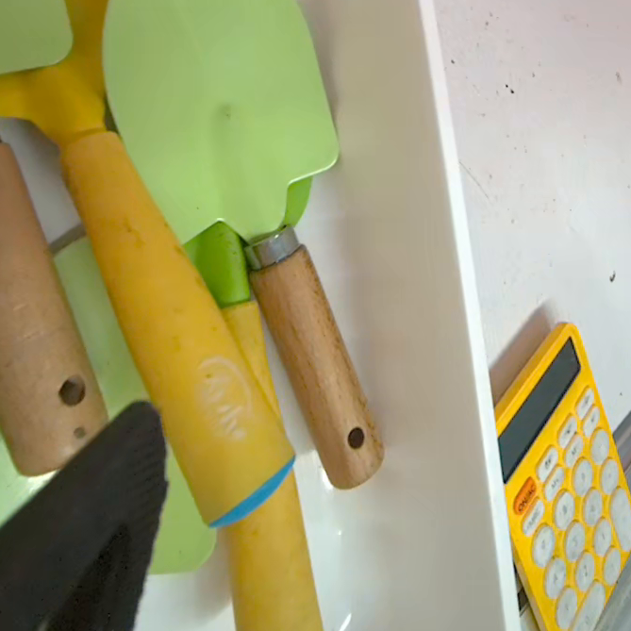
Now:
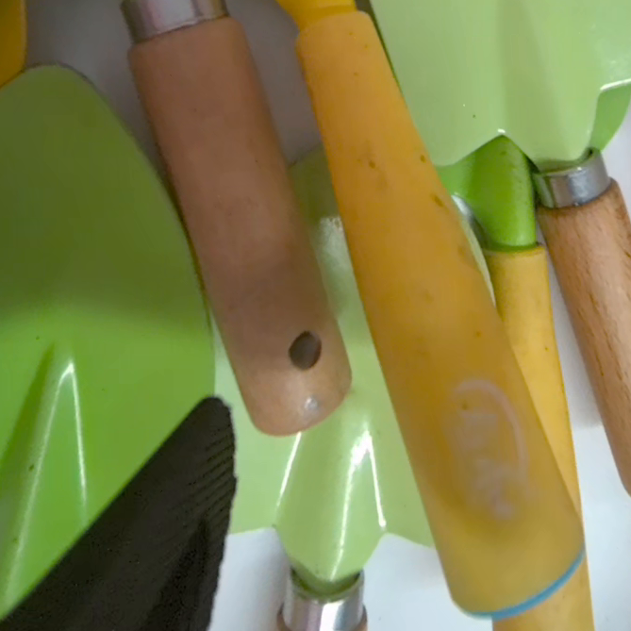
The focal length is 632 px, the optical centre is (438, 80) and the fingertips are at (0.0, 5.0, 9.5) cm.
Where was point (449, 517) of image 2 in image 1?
[200, 454]
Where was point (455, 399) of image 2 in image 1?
[200, 373]
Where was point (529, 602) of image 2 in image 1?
[254, 497]
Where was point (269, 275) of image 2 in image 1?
[42, 333]
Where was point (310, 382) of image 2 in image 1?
[76, 415]
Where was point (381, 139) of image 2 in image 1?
[135, 212]
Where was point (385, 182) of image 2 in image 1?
[140, 241]
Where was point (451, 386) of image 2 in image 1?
[197, 364]
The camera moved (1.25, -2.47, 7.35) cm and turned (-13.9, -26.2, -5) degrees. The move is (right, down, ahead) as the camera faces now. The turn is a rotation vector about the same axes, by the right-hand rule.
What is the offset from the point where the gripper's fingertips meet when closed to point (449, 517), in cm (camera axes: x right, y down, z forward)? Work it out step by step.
Match in image 1: (200, 454)
Lens distortion: small
With the camera's turn undone = (200, 454) rotated by (13.9, 26.2, 5) degrees = (488, 246)
Shift in y = 246 - 517 = -271 px
Pixels from centre = 246 - 80 = 166 px
Depth = (focal length · move down - pixels from centre · move ahead) / shift = (632 · (-2.47) - 166 · 7.35) / (-271) = (-1561.04 - 1220.1) / (-271) = -2781.14 / (-271) = 10.3 cm
Right of the camera ≈ 0.2 cm
Down from the camera ≈ 6.7 cm
From the fingertips = (right, down, depth) - fingertips = (0.2, 6.7, 10.3) - (0.0, 5.0, 9.5) = (0.2, 1.7, 0.8) cm
Is that point where the fingertips would close? maybe
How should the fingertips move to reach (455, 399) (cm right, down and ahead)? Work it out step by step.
Match in image 1: (200, 373)
Lens distortion: small
With the camera's turn undone = (200, 373) rotated by (13.9, 26.2, 5) degrees = (491, 182)
Shift in y = 182 - 399 = -217 px
Pixels from centre = 182 - 80 = 102 px
Depth = (focal length · move down - pixels from centre · move ahead) / shift = (632 · (-2.47) - 102 · 7.35) / (-217) = (-1561.04 - 749.7) / (-217) = -2310.74 / (-217) = 10.6 cm
Right of the camera ≈ 0.3 cm
Down from the camera ≈ 5.0 cm
From the fingertips = (right, down, depth) - fingertips = (0.3, 5.0, 10.6) - (0.0, 5.0, 9.5) = (0.3, 0.0, 1.1) cm
Is that point where the fingertips would close? maybe
